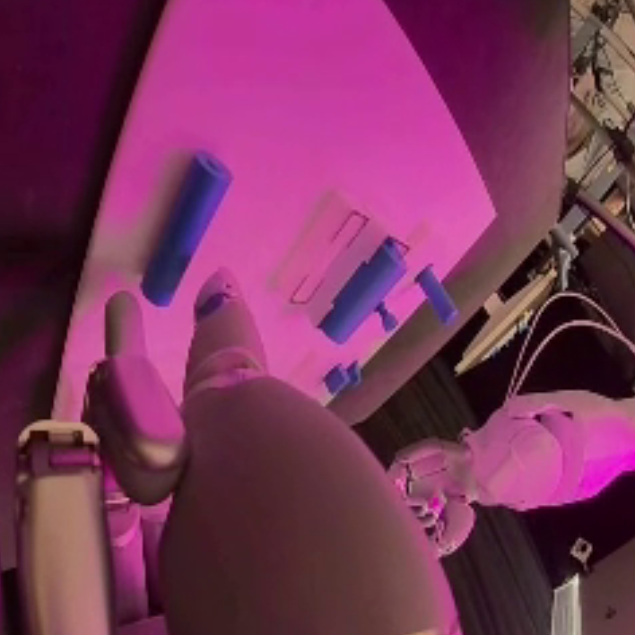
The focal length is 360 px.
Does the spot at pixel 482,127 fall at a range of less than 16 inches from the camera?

yep

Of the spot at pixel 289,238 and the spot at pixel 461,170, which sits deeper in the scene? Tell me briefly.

The spot at pixel 461,170 lies farther out.

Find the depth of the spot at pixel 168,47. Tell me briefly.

The camera is 3.4 inches from the spot at pixel 168,47.

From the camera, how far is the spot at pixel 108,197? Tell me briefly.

About 4.0 inches from the camera.

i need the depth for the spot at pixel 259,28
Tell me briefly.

Its depth is about 4.0 inches.

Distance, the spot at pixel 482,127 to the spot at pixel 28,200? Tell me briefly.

Somewhere around 10.6 inches.

